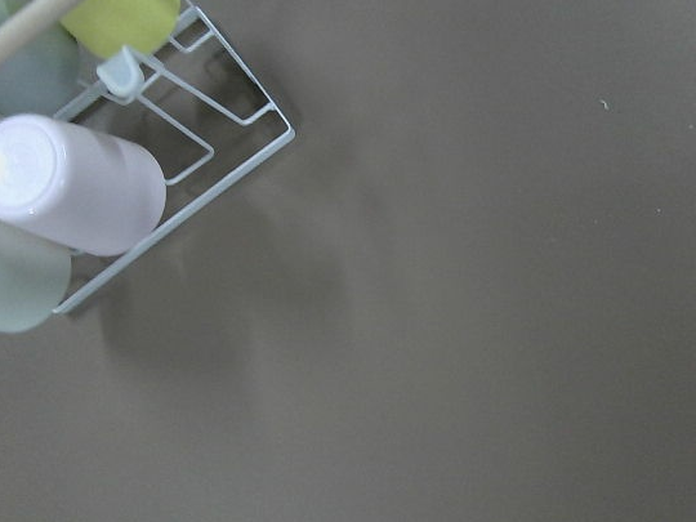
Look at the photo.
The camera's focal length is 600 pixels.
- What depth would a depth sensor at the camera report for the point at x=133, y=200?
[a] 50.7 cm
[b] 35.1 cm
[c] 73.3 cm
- [b]
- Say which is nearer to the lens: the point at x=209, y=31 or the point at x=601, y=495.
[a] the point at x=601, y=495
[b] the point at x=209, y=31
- [a]
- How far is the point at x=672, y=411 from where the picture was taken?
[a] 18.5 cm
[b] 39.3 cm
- [b]
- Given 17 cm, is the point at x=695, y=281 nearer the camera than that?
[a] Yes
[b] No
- [b]
